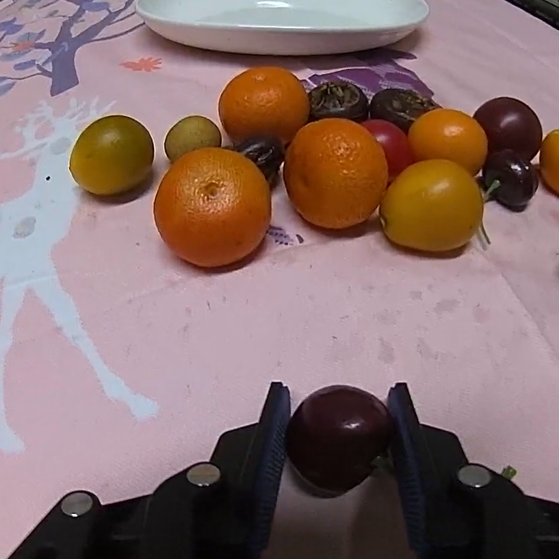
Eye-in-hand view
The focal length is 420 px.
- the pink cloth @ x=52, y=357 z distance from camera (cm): 12.4
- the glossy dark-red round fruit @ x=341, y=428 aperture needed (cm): 2.5
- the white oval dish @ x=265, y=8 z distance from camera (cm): 33.4
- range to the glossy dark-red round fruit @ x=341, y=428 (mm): 104
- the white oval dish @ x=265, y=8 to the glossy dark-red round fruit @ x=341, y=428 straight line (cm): 39.2
